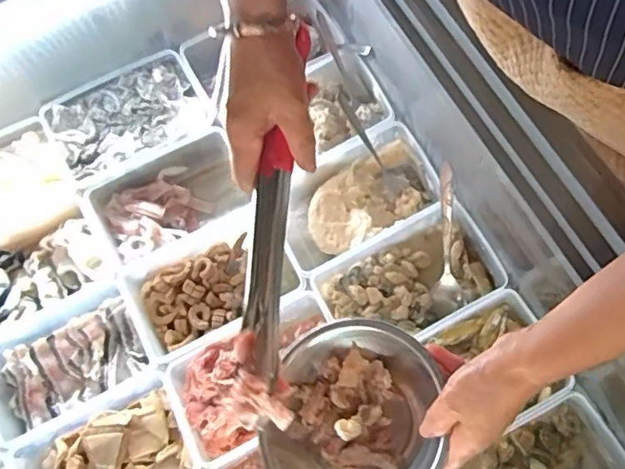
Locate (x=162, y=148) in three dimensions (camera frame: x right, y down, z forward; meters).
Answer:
(-0.179, -0.101, 0.724)

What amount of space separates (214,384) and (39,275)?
0.285 m

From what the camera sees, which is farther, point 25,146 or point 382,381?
point 25,146

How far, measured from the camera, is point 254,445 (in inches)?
22.54

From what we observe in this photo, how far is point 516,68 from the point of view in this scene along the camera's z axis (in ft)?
1.289

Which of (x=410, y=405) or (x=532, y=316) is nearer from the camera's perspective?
(x=410, y=405)

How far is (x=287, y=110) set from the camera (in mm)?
410

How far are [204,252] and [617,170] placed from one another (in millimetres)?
471

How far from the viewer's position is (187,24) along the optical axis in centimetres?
78.9

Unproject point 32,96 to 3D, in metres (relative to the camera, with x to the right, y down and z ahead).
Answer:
(-0.343, -0.166, 0.765)

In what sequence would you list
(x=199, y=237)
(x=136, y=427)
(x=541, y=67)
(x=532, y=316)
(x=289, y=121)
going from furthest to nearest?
(x=199, y=237) > (x=136, y=427) > (x=532, y=316) > (x=289, y=121) > (x=541, y=67)

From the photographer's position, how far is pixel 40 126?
0.767 meters

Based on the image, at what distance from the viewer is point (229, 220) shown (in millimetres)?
726

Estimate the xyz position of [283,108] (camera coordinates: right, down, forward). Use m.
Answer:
(-0.018, -0.086, 0.409)

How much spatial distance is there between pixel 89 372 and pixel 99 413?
58 mm

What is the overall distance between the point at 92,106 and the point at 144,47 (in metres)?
0.103

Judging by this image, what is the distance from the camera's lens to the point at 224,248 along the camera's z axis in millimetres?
706

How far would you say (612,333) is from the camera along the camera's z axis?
313 mm

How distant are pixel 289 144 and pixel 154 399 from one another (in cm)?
36.5

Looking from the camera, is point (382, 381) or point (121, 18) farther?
point (121, 18)

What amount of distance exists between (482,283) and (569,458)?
0.208 m

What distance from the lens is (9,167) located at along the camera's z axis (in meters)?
0.772

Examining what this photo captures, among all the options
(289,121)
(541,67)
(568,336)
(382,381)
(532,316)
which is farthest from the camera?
(532,316)
